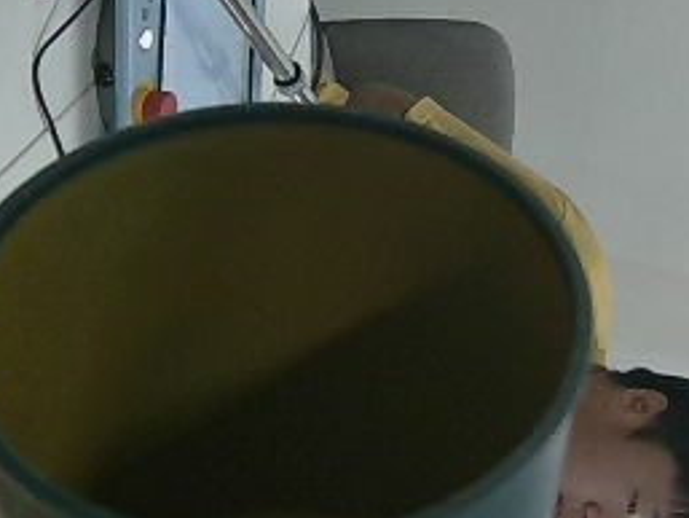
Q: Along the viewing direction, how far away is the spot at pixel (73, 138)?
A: 85.6 centimeters
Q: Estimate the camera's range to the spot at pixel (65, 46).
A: 81.6 centimeters
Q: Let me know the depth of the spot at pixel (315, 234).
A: 17.5 centimeters
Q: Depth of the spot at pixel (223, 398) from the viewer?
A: 19.3 centimeters
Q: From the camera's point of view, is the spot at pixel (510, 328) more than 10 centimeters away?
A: yep
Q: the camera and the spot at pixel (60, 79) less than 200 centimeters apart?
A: yep
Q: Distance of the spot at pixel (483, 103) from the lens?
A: 160.1 centimeters
